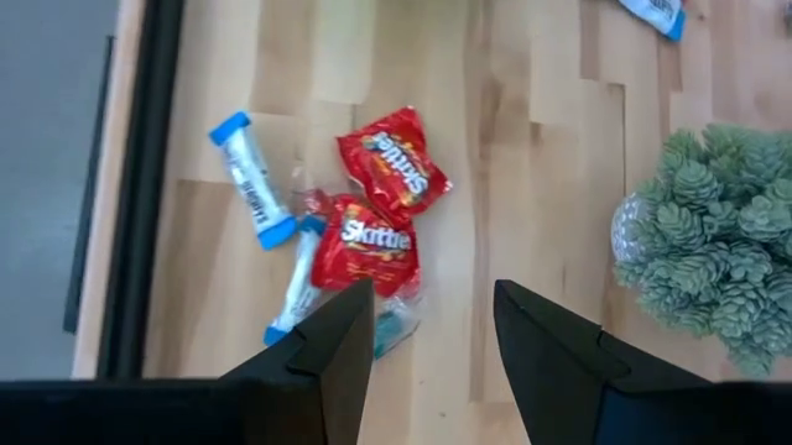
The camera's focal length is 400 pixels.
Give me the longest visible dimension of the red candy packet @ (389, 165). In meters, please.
Looks like 0.076m.
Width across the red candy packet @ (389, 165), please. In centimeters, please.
The red candy packet @ (389, 165): about 5.2cm.
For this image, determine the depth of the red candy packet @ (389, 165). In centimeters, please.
The depth is 28.7cm.
